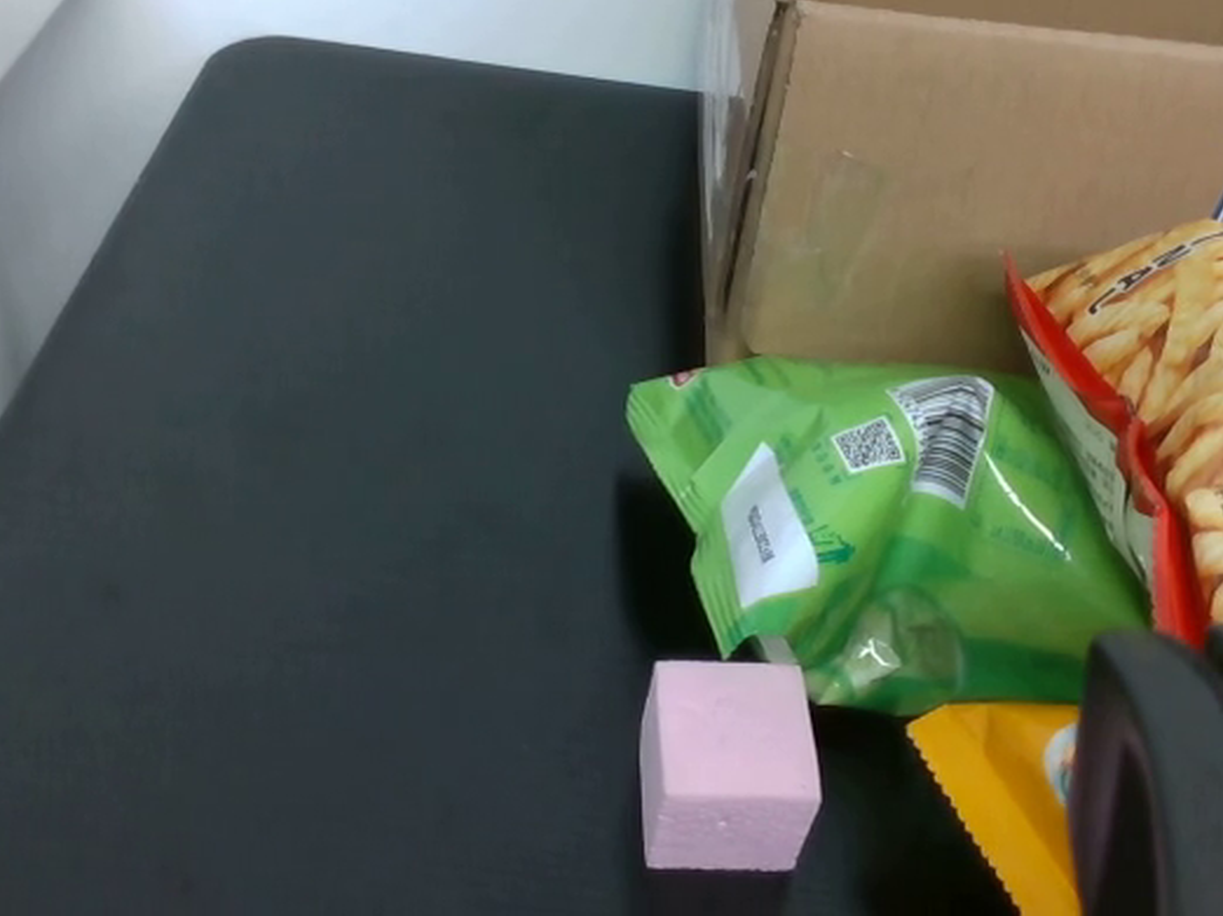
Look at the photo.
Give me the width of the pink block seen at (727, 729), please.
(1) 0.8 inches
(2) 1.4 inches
2
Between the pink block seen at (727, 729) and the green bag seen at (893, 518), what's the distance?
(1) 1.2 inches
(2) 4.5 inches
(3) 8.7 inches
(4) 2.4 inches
4
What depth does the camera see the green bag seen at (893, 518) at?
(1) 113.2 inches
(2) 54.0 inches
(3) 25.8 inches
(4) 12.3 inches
4
